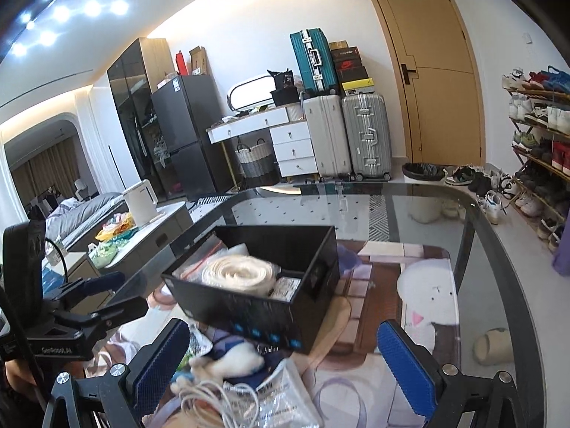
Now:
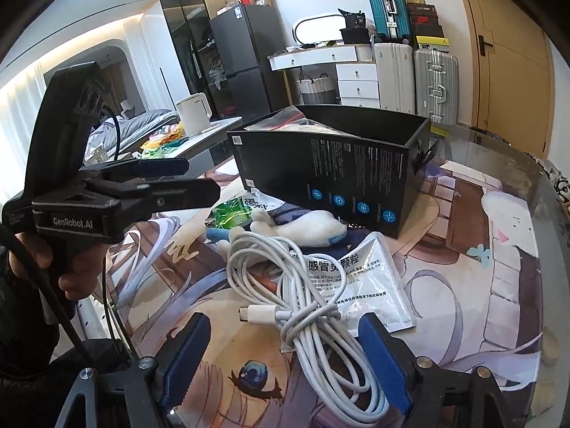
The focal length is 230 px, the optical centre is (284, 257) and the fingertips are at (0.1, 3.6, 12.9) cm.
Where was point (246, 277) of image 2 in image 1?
[196, 409]
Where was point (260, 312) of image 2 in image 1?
out of view
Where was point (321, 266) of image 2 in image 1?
[246, 394]
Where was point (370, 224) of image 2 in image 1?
[284, 347]
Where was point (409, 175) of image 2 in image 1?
[307, 308]
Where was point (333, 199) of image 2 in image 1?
[251, 331]
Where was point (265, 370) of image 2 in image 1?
out of view
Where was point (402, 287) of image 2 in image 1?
[309, 400]
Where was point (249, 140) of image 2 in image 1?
[179, 284]
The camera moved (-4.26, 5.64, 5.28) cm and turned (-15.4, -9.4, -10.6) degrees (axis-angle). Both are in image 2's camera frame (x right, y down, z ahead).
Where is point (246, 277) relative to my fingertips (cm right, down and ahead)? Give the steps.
In image 1: (196, 409)
Lens distortion: too large to triangulate
Depth by eye: about 14.1 cm
Right of the camera = (x - centre x) * depth / focal length = (246 - 284) * 14.1 / 230 = -2.3 cm
Down from the camera = (y - centre y) * depth / focal length = (277 - 257) * 14.1 / 230 = 1.2 cm
From the fingertips = (right, down, depth) - fingertips = (-2.3, 1.2, 14.1) - (0.1, 3.6, 12.9) = (-2.4, -2.4, 1.2) cm
Would the fingertips close on that exact spot? no
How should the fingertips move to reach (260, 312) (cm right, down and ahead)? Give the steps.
In image 1: out of view, so can't triangulate
Depth by eye: about 11.0 cm
Right of the camera = (x - centre x) * depth / focal length = (260 - 284) * 11.0 / 230 = -1.1 cm
Down from the camera = (y - centre y) * depth / focal length = (312 - 257) * 11.0 / 230 = 2.6 cm
From the fingertips = (right, down, depth) - fingertips = (-1.1, 2.6, 11.0) - (0.1, 3.6, 12.9) = (-1.2, -1.0, -1.9) cm
Would the fingertips close on that exact spot? maybe
